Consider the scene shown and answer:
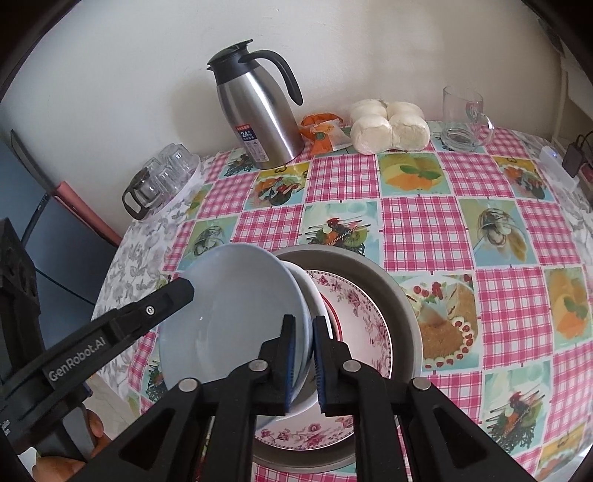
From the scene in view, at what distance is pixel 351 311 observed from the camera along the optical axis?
0.217m

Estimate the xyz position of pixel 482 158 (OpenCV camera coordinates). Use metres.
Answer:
(0.345, -0.195, 0.295)

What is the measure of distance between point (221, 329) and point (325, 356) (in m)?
0.096

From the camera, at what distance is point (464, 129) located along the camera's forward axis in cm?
28.6

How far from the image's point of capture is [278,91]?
0.343 m

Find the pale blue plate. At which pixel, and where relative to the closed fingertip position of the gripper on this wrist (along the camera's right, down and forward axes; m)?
(230,319), offset (-0.051, 0.004, 0.023)

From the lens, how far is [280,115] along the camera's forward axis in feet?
1.217

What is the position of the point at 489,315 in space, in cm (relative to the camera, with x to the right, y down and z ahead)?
(22.1, 6.3, 19.3)

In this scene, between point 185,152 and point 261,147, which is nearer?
point 261,147

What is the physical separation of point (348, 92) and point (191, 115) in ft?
1.441

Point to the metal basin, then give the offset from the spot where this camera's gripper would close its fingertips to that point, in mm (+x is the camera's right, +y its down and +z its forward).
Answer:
(404, 308), offset (88, 4, 50)

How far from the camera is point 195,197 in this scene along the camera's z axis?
0.499 m

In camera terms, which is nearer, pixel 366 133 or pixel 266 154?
pixel 366 133

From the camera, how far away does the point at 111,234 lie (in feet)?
3.972

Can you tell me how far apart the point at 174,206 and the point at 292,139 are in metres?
0.356

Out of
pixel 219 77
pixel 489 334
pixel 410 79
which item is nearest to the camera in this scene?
pixel 489 334

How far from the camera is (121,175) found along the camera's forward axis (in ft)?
2.413

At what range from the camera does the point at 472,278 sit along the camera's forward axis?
22.1cm

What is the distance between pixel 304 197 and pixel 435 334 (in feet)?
0.945
